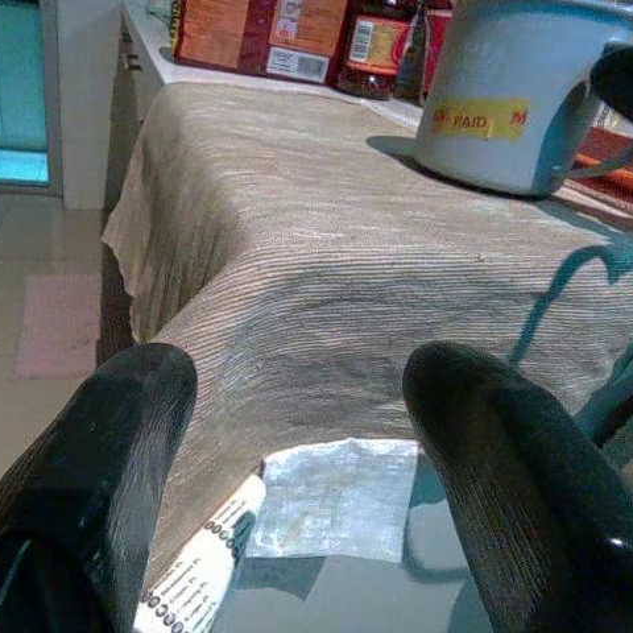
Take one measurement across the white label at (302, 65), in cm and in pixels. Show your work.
Actual size ≈ 6.8 cm
Edges: (268, 59), (326, 70)
Apparent size = √((326 - 268)² + (70 - 59)²) = 59 px
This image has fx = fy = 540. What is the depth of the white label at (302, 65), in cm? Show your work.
Depth = focal length × actual size / apparent size = 540 × 6.8 / 59 = 62.2 cm
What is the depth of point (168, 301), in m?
0.27
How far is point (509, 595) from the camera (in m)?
0.07
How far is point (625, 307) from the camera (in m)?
0.22
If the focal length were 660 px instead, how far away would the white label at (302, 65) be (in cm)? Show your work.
Depth = focal length × actual size / apparent size = 660 × 6.8 / 59 = 76.1 cm
